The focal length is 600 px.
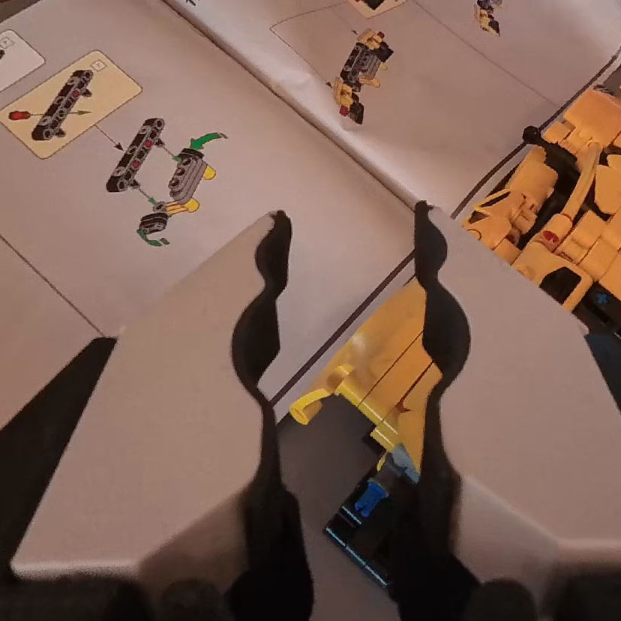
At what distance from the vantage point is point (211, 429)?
0.081 meters

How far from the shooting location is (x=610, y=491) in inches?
2.72

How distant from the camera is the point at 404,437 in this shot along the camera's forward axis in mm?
166

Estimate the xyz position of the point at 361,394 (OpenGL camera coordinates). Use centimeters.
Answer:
(1.6, -2.3, -17.3)

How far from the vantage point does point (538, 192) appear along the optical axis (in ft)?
0.770

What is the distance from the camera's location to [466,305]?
0.326 ft

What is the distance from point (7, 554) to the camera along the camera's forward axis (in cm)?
6.9

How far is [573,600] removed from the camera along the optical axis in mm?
63

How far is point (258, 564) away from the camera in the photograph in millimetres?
189

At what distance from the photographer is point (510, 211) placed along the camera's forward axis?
22.4 centimetres

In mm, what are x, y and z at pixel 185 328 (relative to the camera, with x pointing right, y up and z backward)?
(-19, -2, -98)

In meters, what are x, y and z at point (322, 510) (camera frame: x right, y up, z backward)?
(0.005, -0.064, -0.203)
